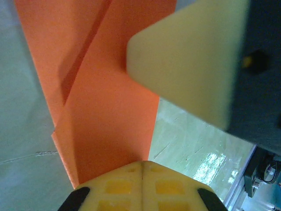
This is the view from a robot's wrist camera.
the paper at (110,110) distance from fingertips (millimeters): 39
